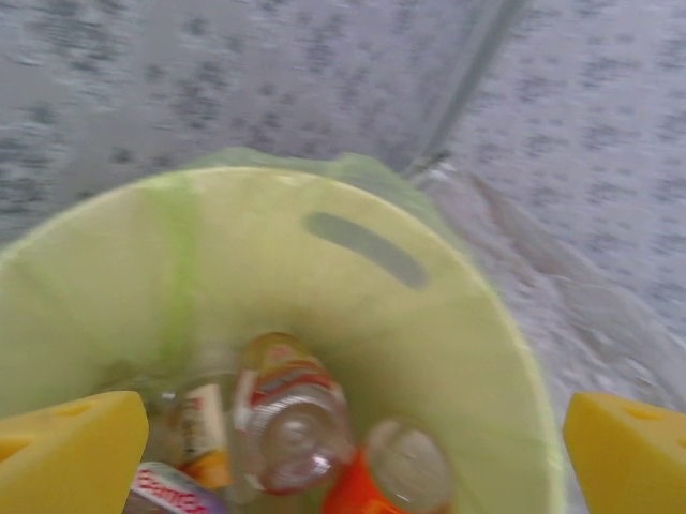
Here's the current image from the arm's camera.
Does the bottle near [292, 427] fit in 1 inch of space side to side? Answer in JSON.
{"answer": false}
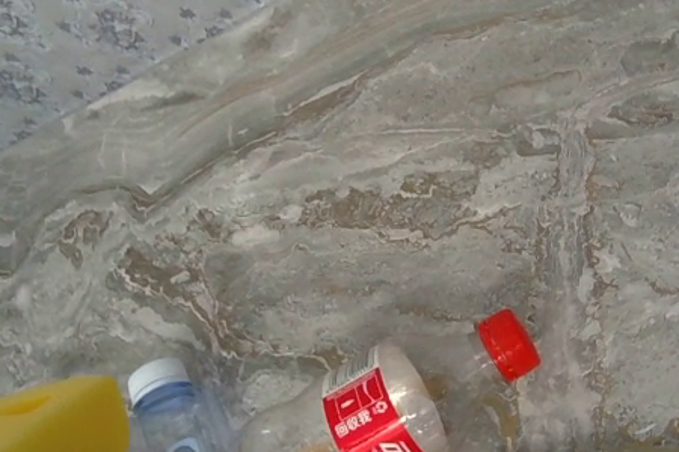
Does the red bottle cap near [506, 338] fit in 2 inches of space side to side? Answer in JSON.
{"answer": true}
